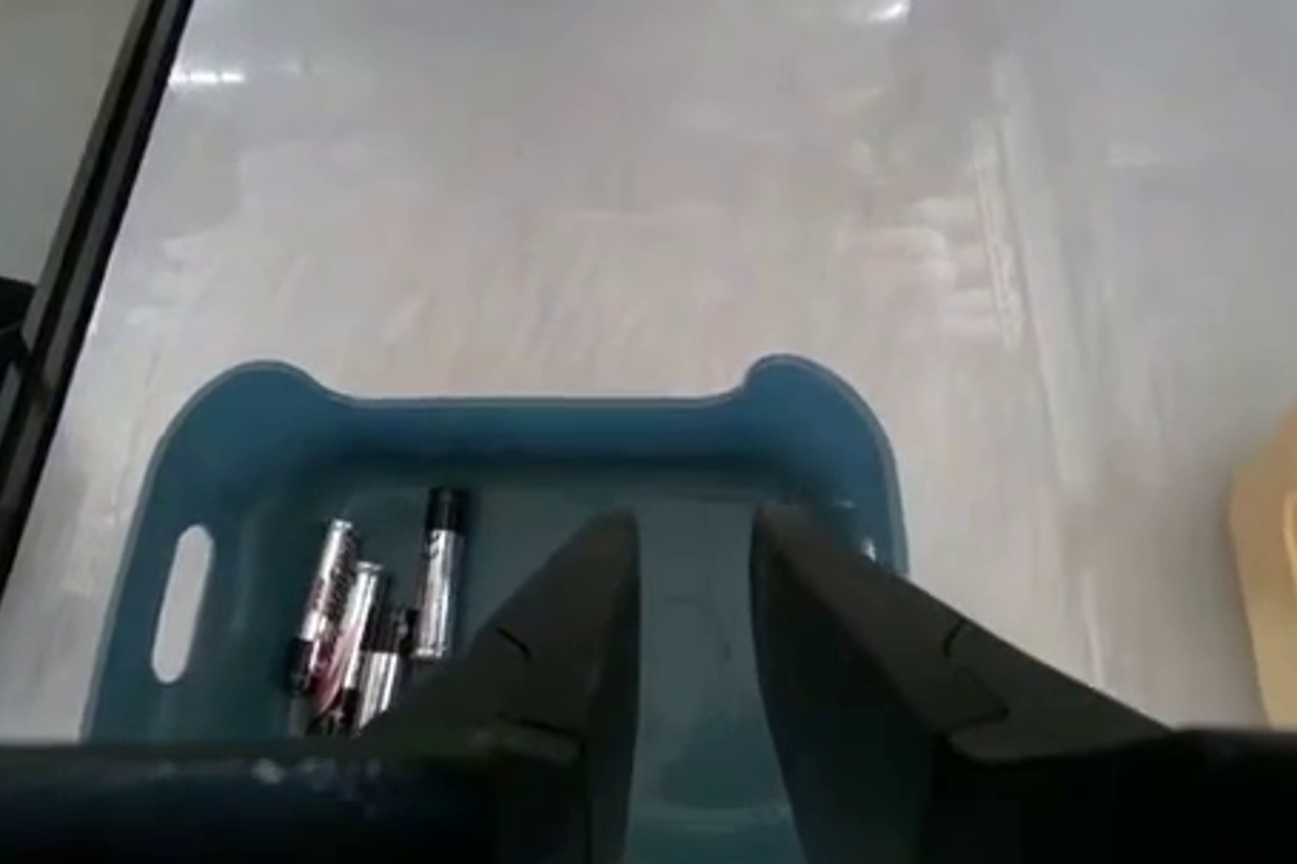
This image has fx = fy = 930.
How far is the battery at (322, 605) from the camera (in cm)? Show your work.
Actual span ≈ 4.2 cm
Edges: (297, 691), (348, 522)
Span in the image = √((348 - 297)² + (691 - 522)²) = 177 px
Distance from the camera = focal length × actual span / span in the image = 930 × 4.2 / 177 = 22.1 cm
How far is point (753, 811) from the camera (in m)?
0.202
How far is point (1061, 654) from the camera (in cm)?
21.1
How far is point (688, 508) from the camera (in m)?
0.232
